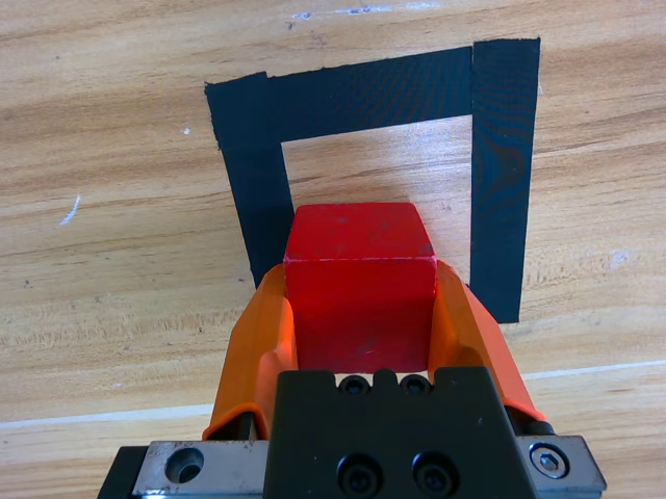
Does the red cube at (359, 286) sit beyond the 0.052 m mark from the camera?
Yep
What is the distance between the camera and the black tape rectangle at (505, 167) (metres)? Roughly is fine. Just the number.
0.14
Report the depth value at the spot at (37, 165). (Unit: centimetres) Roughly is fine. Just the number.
14
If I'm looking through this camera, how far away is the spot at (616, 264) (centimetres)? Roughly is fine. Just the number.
15
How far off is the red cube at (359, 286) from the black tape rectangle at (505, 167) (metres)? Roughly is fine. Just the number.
0.07
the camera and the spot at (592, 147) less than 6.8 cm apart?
Nope
